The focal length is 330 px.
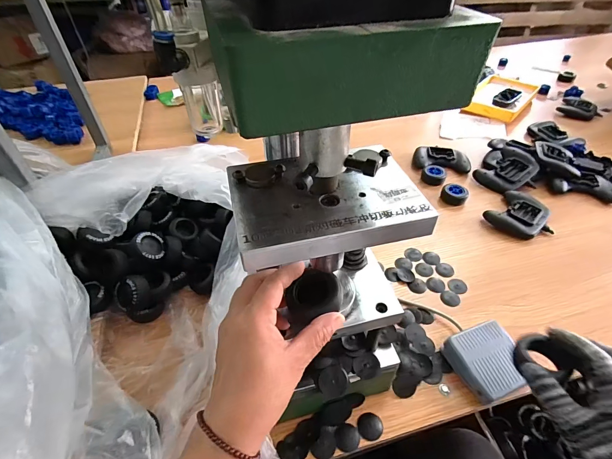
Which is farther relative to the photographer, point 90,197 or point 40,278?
point 90,197

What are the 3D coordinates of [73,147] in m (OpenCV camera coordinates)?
(-0.584, -0.206, 0.833)

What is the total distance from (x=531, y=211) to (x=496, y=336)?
36.0 cm

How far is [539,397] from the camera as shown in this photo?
0.999 feet

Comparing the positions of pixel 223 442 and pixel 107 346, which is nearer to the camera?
pixel 223 442

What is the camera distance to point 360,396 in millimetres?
395

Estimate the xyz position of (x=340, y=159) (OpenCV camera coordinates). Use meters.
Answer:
(0.024, -0.049, 0.232)

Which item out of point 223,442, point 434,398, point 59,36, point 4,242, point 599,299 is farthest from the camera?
point 59,36

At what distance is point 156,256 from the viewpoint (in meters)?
0.495

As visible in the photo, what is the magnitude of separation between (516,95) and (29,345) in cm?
129.5

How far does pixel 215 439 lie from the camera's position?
0.212 m

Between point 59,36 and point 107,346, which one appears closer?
point 107,346

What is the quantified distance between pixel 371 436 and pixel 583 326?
1.289 feet

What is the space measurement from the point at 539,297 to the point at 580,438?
1.092ft

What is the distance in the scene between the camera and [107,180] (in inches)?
17.03

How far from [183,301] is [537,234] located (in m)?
0.669

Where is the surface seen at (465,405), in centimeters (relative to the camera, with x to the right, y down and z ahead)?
(19.9, 22.0, 41.6)

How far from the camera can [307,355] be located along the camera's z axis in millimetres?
252

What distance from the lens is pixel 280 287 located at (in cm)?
26.7

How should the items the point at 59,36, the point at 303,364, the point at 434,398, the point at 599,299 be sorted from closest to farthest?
the point at 303,364
the point at 434,398
the point at 599,299
the point at 59,36

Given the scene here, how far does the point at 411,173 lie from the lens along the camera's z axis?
2.661 ft

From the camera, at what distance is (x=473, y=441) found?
51.5cm

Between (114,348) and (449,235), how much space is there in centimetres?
59.5
